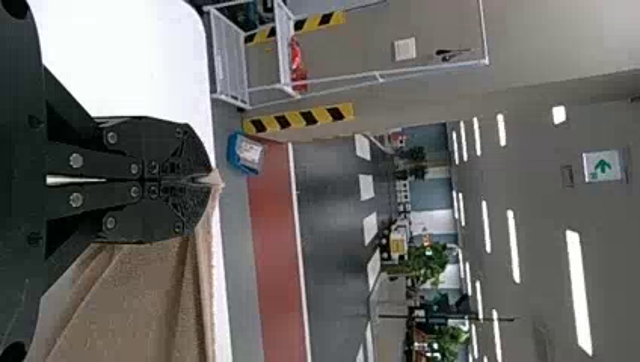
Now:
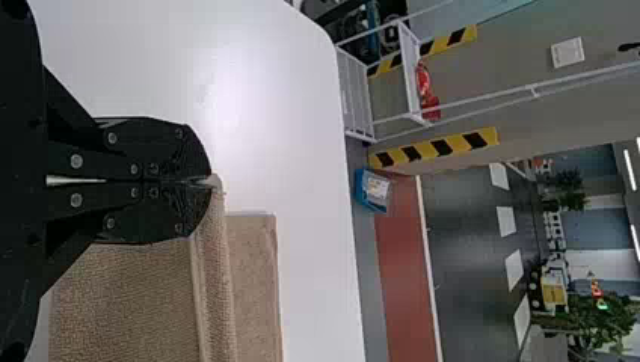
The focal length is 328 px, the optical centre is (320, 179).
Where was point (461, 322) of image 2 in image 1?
[323, 271]
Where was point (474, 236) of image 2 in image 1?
[338, 199]
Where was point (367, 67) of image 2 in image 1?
[245, 34]
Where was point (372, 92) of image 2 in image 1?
[248, 60]
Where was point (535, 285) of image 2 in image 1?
[385, 240]
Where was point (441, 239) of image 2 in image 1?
[309, 201]
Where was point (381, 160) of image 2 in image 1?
[254, 126]
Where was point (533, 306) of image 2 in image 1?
[383, 258]
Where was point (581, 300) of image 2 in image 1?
[417, 250]
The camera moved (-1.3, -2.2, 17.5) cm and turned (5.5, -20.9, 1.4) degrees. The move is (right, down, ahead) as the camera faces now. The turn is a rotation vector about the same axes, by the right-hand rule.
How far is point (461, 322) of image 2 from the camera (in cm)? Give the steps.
Same point in image 1: (323, 271)
Lens distortion: small
Corrected for the turn = (323, 271) rotated by (-5.5, 20.9, -1.4) degrees = (454, 313)
Parallax in y = 313 - 322 = -9 px, too small to triangulate
Estimated depth ≈ 337.0 cm
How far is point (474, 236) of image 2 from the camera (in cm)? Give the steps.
Same point in image 1: (338, 199)
Lens distortion: small
Corrected for the turn = (338, 199) rotated by (-5.5, 20.9, -1.4) degrees = (468, 233)
Parallax in x = 468 - 474 = -6 px, too small to triangulate
Estimated depth ≈ 431.0 cm
